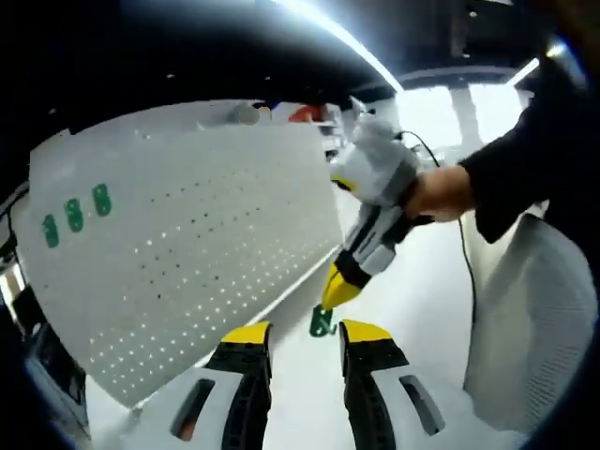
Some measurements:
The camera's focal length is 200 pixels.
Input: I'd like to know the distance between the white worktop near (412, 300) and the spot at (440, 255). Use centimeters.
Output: 16.6 cm
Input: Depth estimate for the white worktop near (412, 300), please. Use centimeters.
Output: 30.2 cm
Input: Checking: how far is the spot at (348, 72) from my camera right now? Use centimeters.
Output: 302.1 cm
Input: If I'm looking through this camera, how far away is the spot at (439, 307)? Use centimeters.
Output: 25.9 cm
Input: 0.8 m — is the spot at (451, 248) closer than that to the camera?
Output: yes
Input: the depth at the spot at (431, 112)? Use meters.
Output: 3.566 m
